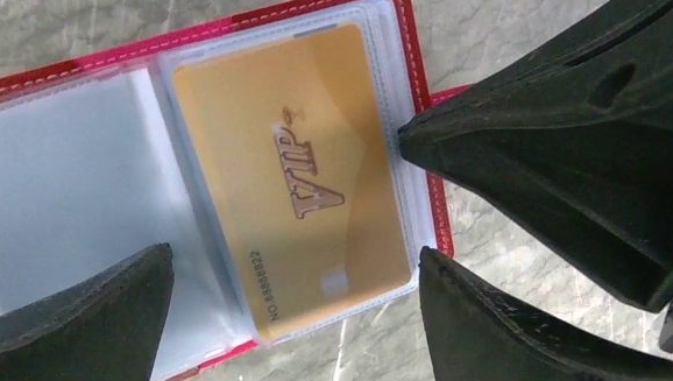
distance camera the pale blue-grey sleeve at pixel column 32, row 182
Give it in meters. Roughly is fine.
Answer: About 0.12 meters from the camera.
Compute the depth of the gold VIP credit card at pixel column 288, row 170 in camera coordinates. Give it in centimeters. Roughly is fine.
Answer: Looks like 15 centimeters.
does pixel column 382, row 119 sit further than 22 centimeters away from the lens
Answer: no
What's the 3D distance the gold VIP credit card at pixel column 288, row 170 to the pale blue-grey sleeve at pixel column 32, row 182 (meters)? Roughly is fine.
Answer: My estimate is 0.07 meters.
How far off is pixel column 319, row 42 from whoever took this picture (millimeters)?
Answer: 139 millimeters.
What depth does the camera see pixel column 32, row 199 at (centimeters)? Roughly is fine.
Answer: Pixel column 32, row 199 sits about 12 centimeters away.
